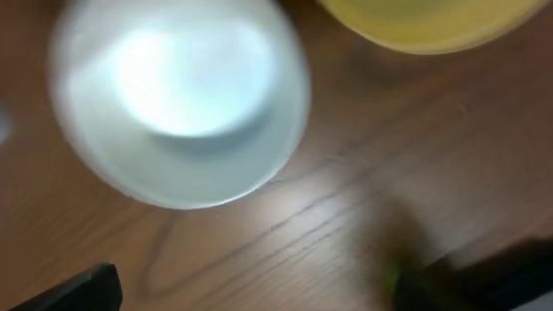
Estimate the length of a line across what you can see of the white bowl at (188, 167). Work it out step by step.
Physical size ≈ 16.5 cm
Edges: (54, 104), (309, 104)
Apparent size = 309 − 54 = 255 px
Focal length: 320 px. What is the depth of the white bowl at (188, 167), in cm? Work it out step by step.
Depth = focal length × physical size / apparent size = 320 × 16.5 / 255 = 20.7 cm
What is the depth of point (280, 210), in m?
0.227
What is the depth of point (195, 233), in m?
0.239
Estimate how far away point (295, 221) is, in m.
0.231
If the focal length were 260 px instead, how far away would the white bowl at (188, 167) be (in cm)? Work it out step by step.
Depth = focal length × physical size / apparent size = 260 × 16.5 / 255 = 16.8 cm
